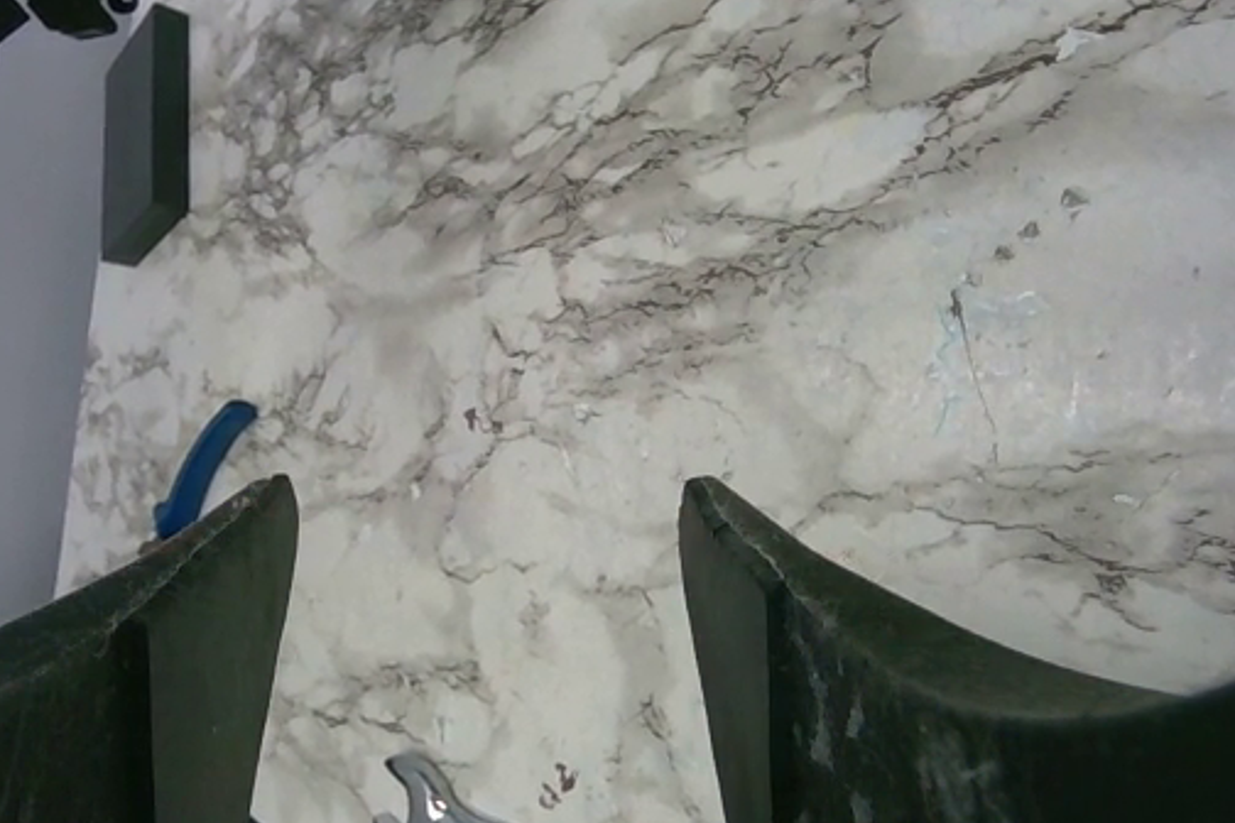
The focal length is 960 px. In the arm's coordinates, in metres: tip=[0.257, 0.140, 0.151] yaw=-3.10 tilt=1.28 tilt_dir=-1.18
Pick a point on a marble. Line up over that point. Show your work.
Marble: at (812, 143)
Where the gripper would land: (924, 538)
Offset right in the image ≈ -0.017 m
Offset up in the image ≈ 0.113 m
Image right, in the arm's axes = (cos(yaw), sin(yaw)) = (cos(-3.10), sin(-3.10)) = (-0.999, -0.042)
Image up, in the arm's axes = (-sin(yaw), cos(yaw)) = (0.042, -0.999)
Move = offset right · image right + offset up · image up = -0.017 · (-0.999, -0.042) + 0.113 · (0.042, -0.999) = (0.022, -0.112) m
Target = tip + move = (0.257, 0.140) + (0.022, -0.112) = (0.279, 0.028) m
Length of the move = √(0.022² + (-0.112)²) = 0.114 m
Lined up to begin with (within 0.02 m)? 0.114 ≥ 0.02, so no
